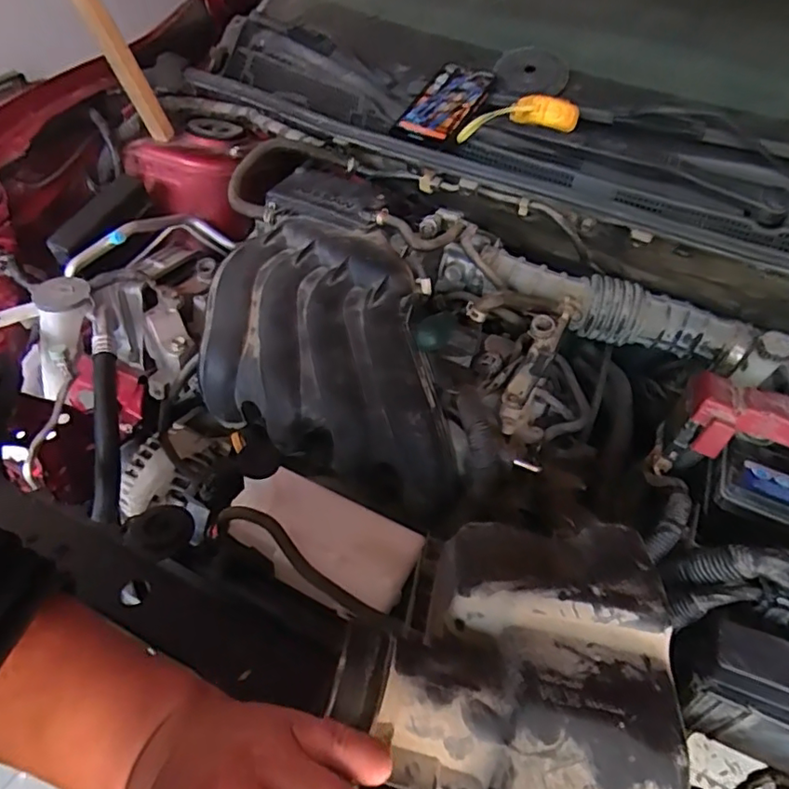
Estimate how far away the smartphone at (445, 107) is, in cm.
73.9
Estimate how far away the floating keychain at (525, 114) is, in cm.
69.9
